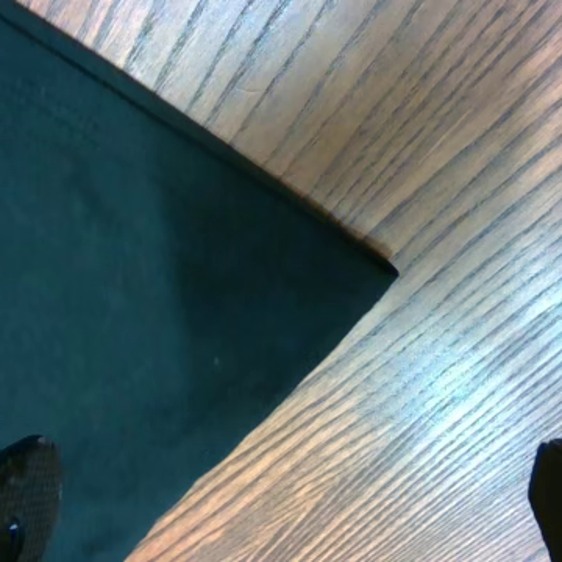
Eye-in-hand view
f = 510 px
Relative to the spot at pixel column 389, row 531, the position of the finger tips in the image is higher.
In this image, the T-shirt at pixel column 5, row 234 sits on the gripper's left.
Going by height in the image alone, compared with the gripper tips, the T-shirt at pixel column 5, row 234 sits higher.
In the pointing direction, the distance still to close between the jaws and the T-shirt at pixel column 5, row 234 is 10 centimetres.
